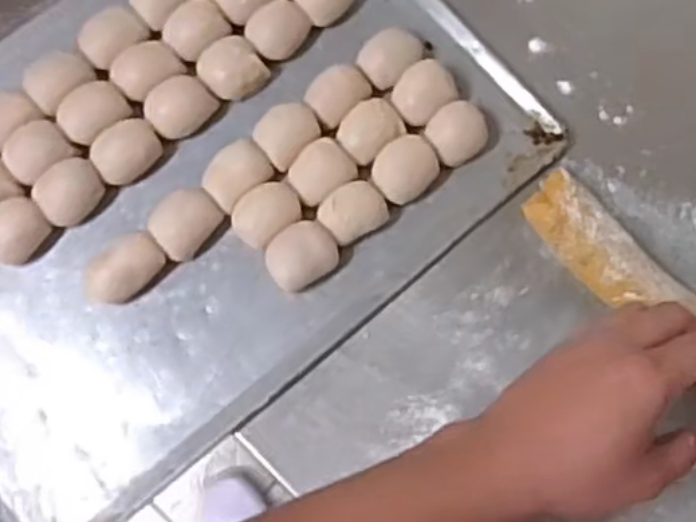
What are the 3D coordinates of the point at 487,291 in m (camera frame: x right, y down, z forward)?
(0.095, 0.021, 0.591)

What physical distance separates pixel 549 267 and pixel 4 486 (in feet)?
1.25

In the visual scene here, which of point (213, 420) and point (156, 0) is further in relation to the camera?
point (156, 0)

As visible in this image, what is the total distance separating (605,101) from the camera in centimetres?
61.7

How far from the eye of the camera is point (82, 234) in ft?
2.08

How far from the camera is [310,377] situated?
592 mm

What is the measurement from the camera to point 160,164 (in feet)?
2.06

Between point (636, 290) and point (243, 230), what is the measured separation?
0.871 ft

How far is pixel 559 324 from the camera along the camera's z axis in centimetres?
58.1

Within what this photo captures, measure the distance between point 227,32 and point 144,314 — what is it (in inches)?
8.27

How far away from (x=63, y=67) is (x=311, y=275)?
24.0 cm

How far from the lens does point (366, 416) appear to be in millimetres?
585

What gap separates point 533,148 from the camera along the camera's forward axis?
1.985 ft

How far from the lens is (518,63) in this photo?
2.076ft

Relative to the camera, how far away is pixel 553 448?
427 millimetres

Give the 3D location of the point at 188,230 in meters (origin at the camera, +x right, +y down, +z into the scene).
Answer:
(-0.107, -0.022, 0.606)

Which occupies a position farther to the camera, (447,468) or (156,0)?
(156,0)

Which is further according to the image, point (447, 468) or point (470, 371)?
point (470, 371)

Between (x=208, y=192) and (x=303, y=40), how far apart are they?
0.13 meters

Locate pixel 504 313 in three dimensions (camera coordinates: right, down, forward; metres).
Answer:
(0.106, 0.035, 0.587)

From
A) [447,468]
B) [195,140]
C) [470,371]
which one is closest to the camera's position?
[447,468]

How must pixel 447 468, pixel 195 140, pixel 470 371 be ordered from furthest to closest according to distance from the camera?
pixel 195 140 → pixel 470 371 → pixel 447 468

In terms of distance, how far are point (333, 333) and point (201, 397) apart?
9.6cm
